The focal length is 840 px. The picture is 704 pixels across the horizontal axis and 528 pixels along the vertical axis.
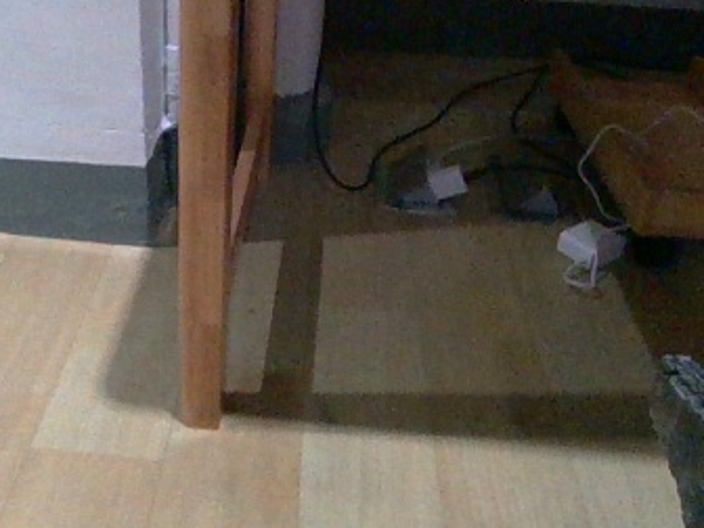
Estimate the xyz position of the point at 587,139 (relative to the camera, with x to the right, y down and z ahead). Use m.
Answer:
(0.345, -0.186, 1.276)

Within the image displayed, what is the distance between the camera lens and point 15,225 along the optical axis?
1.06m

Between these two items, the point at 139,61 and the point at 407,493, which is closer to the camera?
the point at 407,493

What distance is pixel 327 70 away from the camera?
1480 mm

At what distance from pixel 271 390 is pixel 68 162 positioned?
0.43 metres

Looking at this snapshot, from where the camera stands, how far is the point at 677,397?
0.336ft

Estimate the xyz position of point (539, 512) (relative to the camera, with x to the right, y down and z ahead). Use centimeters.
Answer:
(15.4, 20.5, 73.5)

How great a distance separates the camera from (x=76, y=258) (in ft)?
3.15

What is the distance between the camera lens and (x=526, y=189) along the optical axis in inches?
46.89

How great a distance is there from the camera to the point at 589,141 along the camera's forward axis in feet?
4.16

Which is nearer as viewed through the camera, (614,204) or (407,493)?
(407,493)

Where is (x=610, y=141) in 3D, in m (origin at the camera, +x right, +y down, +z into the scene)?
(0.350, -0.169, 1.182)

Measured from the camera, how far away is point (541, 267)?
1.04m

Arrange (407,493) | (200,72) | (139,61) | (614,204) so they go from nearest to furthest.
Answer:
(200,72)
(407,493)
(139,61)
(614,204)

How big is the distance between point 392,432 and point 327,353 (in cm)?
11.6

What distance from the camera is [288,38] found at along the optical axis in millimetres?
1148

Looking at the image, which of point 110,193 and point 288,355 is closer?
point 288,355

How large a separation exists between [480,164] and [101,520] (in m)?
0.77

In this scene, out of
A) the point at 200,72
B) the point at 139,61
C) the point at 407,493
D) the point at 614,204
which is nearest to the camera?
the point at 200,72

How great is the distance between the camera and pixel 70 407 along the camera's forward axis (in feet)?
2.51

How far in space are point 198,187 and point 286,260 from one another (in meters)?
0.37

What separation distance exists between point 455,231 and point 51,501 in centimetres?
60.3

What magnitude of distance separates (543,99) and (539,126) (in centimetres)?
11.1
